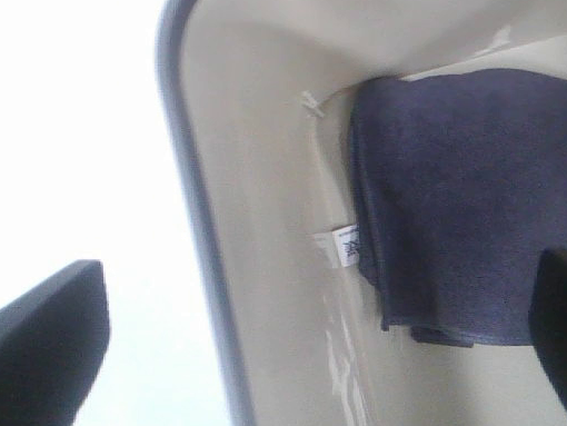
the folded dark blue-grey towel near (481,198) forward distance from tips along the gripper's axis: 19.9 centimetres
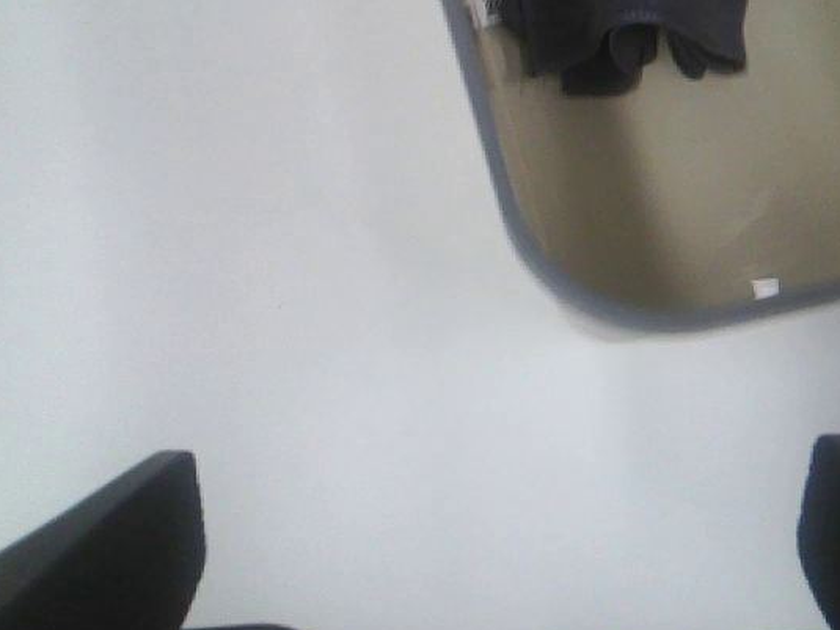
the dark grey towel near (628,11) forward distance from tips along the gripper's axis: 30.9 centimetres
